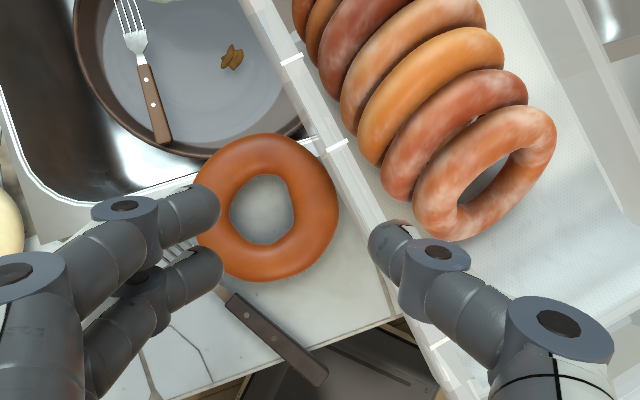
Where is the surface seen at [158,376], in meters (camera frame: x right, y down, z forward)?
(-0.125, 0.137, 0.283)

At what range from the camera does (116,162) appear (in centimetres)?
40.5

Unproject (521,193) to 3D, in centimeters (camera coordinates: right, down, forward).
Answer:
(14.6, -0.5, 26.5)

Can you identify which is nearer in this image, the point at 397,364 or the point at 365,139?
the point at 365,139

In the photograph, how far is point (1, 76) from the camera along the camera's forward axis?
28.0cm

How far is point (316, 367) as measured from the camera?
0.286 metres

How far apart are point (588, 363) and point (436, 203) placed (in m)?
0.160

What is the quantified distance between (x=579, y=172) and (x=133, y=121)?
440 mm

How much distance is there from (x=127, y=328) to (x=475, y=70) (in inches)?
8.34

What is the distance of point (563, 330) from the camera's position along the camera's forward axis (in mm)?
76

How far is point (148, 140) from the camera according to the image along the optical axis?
1.295 feet

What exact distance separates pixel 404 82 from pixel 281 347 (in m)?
0.211

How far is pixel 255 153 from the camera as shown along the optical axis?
0.885ft

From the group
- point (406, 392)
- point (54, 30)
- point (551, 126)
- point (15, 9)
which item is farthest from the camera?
point (406, 392)

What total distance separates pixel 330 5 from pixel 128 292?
0.614 feet

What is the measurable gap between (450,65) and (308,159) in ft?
0.392

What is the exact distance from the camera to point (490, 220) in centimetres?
27.1

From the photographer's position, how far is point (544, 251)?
0.298 m

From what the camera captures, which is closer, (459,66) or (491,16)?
(459,66)

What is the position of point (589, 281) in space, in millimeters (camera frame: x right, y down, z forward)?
(198, 60, 269)

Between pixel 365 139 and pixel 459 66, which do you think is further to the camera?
pixel 365 139

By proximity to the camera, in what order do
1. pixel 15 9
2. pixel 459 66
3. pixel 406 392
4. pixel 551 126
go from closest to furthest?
pixel 459 66 → pixel 551 126 → pixel 15 9 → pixel 406 392

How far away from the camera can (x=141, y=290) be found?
102mm
